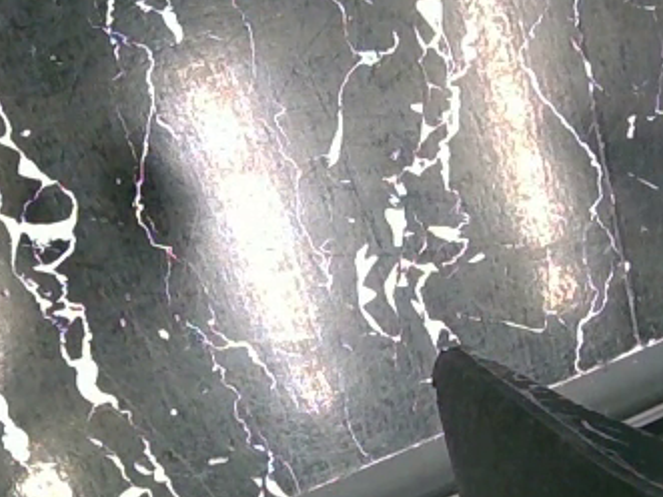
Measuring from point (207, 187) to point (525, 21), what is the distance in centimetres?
13.0

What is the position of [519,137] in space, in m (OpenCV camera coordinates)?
(0.068, -0.041, 0.301)

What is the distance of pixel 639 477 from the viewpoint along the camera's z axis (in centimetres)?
9.0

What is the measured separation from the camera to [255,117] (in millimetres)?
268

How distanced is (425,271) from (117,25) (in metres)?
0.14

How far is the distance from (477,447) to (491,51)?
19.1 cm

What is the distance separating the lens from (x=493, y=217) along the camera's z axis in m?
0.30

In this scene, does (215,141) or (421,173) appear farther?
(421,173)

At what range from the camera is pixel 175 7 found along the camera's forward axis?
253mm

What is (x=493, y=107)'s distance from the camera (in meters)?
0.30

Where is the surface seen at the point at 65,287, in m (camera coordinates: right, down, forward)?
(-0.091, 0.013, 0.258)

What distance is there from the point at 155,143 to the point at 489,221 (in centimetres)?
12.9

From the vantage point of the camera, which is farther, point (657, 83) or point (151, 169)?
point (657, 83)

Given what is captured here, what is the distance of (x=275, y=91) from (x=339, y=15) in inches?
1.33

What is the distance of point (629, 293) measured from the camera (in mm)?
331

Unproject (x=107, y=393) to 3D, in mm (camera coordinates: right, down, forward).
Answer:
(-80, 52, 270)

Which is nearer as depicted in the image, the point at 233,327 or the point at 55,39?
the point at 55,39

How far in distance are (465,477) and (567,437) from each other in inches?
1.60

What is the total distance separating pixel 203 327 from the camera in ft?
0.91

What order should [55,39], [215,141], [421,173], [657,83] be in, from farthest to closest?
[657,83]
[421,173]
[215,141]
[55,39]

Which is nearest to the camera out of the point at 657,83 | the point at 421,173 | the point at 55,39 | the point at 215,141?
the point at 55,39

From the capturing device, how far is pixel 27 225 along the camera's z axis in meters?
0.25

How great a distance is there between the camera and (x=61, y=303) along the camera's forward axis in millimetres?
259
